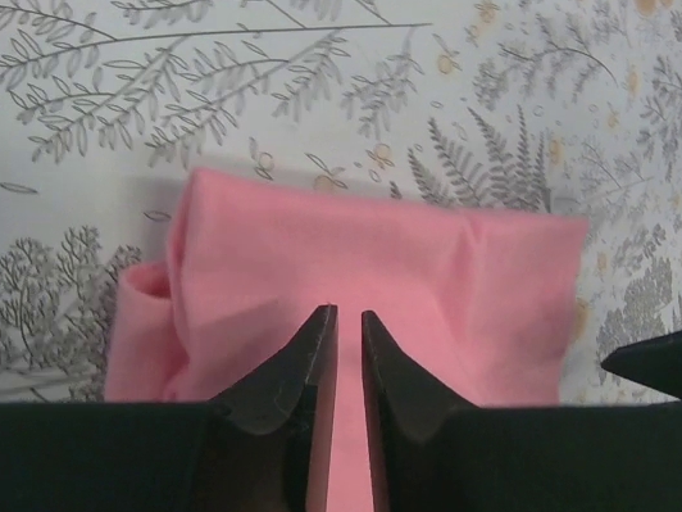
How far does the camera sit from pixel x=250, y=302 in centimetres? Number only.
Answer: 16.1
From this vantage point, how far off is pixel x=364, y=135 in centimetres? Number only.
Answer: 20.2
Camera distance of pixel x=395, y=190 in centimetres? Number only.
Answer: 21.7
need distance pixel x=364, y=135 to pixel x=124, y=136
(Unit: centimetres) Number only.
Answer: 9.3
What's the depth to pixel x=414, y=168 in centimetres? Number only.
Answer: 22.3
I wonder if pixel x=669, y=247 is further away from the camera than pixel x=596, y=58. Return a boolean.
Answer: true
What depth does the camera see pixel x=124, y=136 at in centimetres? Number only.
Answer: 14.6
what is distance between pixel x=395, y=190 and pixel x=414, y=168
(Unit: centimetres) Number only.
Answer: 1.5
